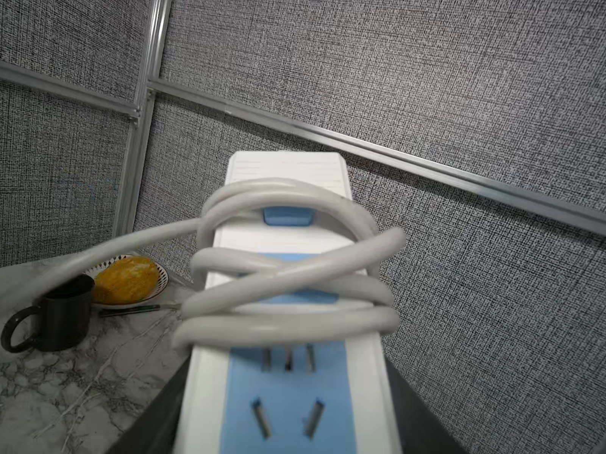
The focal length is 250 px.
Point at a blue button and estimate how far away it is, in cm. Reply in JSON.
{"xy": [288, 216], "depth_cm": 9.0}
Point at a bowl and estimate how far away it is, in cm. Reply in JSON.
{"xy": [163, 274], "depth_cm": 69.8}
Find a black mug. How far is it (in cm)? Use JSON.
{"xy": [59, 317], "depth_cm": 43.3}
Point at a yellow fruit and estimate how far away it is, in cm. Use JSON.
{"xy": [127, 279], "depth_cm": 56.9}
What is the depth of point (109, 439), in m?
0.355
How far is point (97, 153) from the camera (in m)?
0.720
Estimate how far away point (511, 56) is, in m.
0.435
